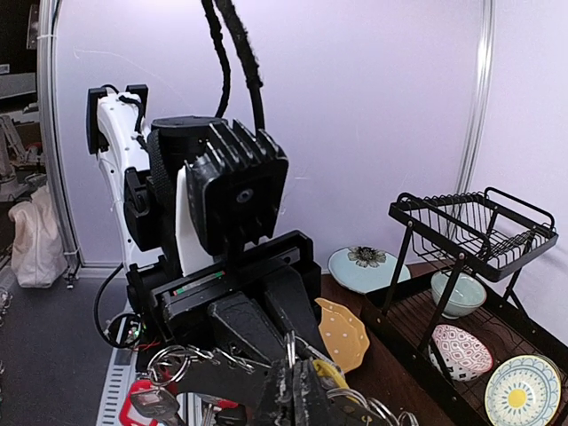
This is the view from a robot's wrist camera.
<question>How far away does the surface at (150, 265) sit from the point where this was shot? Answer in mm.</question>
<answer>About 400 millimetres from the camera.</answer>
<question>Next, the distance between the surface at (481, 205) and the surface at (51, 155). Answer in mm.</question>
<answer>Around 942 millimetres.</answer>
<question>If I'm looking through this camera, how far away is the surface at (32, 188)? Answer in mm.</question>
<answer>Somewhere near 824 millimetres.</answer>
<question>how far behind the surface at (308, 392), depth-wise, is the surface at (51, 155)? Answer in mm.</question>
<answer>Depth difference is 417 millimetres.</answer>
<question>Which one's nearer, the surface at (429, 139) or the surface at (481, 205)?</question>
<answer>The surface at (481, 205), it seems.</answer>
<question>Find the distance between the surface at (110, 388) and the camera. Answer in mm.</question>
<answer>Around 345 millimetres.</answer>
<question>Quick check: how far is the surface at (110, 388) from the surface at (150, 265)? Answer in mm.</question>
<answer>roughly 208 millimetres</answer>
